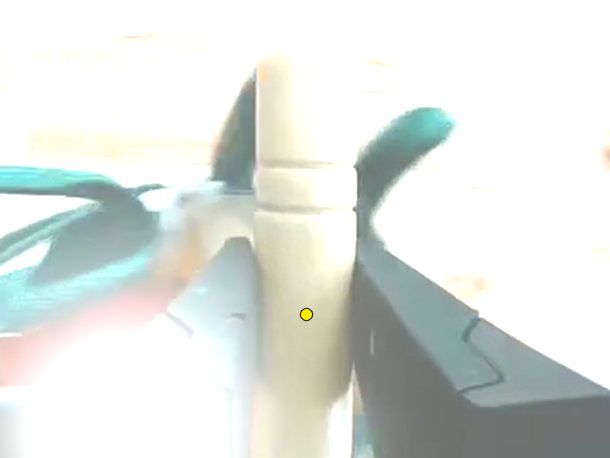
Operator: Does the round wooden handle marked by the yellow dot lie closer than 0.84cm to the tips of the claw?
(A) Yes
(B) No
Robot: B
